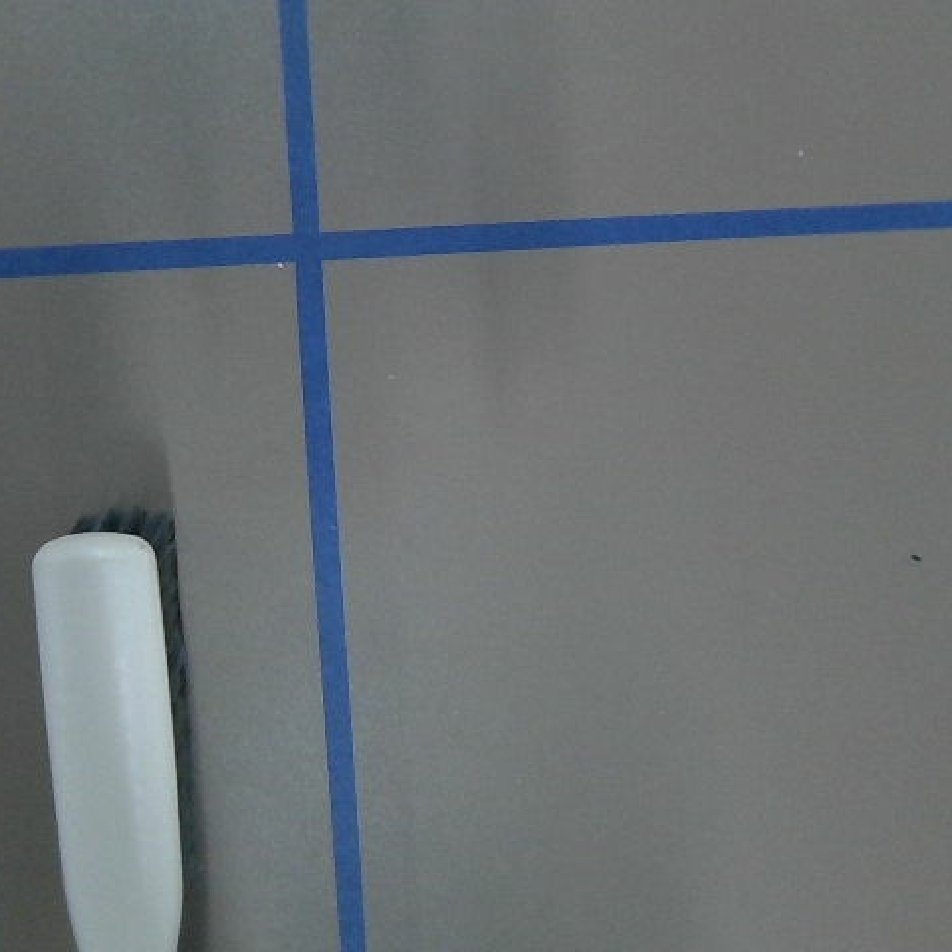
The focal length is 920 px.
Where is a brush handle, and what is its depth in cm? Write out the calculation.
Location: (96, 586)
Opposite edges: (50, 749), (170, 737)
Size in pixels = √((170 − 50)² + (749 − 737)²) = 121 px
True size ≈ 3.7 cm
Depth = focal length × true size ÷ size in pixels = 920 × 3.7 ÷ 121 = 28.1 cm
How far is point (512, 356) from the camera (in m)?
0.340
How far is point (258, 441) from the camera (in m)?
0.336
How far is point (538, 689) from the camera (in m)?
0.353
